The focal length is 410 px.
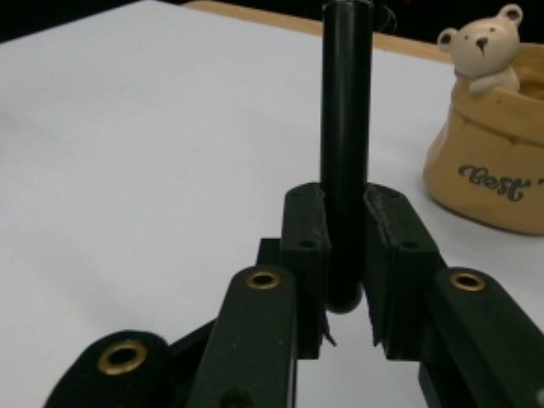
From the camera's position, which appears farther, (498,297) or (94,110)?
(94,110)

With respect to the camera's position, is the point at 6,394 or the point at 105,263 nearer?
the point at 6,394

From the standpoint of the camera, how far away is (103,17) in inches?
21.93

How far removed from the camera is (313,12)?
1.416 meters

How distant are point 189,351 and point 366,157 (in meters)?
0.053

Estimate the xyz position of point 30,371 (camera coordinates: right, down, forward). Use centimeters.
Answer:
(-10.1, 7.1, 17.9)

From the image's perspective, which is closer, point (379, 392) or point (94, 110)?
point (379, 392)

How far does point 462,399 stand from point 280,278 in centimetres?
3.6

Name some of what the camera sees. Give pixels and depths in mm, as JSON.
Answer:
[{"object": "black brush", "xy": [345, 120], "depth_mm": 85}]

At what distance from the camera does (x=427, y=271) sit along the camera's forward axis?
0.073m

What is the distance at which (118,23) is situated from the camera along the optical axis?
537 millimetres

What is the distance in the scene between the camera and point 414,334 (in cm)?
7.7

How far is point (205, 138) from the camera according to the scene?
1.016ft

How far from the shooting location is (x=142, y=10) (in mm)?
573

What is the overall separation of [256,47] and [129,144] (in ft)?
0.677

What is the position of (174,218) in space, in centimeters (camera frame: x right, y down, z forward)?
(-5.7, 0.9, 24.4)

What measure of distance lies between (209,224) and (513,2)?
5.320 feet

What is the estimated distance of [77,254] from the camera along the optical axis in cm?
23.0
